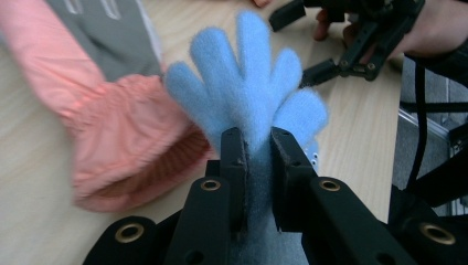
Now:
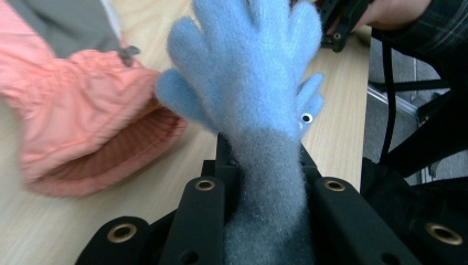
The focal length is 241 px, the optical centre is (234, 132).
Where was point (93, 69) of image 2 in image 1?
[137, 93]
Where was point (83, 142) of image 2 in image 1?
[127, 165]
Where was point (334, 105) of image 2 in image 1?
[363, 132]
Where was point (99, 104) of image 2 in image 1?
[143, 128]
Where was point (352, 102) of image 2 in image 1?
[382, 129]
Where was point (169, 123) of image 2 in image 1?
[202, 145]
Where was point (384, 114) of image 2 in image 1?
[412, 135]
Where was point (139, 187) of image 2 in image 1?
[170, 205]
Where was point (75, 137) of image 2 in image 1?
[120, 159]
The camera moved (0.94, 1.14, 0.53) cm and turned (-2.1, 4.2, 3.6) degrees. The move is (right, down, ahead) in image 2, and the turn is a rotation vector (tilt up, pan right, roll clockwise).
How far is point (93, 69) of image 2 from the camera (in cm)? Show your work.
Match in image 1: (137, 93)
Lens distortion: small
With the camera's turn undone = (137, 93) rotated by (2.1, -4.2, -3.6) degrees = (112, 89)
Parallax in y = 89 − 69 = 20 px
Pixels from centre = 89 − 132 = -43 px
Depth = (focal length × move down − pixels from centre × move ahead) ÷ parallax = (241 × 1.14 − (-43) × 0.53) ÷ 20 = (274.74 − (-22.79)) ÷ 20 = 297.53 ÷ 20 = 14.9 cm
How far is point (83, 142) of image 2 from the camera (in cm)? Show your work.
Match in image 1: (127, 165)
Lens distortion: small
With the camera's turn undone = (127, 165) rotated by (2.1, -4.2, -3.6) degrees = (108, 164)
Parallax in x = 108 − 83 = 25 px
Pixels from centre = 108 − 234 = -126 px
Depth = (focal length × move right − pixels from centre × move ahead) ÷ parallax = (241 × 0.94 − (-126) × 0.53) ÷ 25 = (226.54 − (-66.78)) ÷ 25 = 293.32 ÷ 25 = 11.7 cm
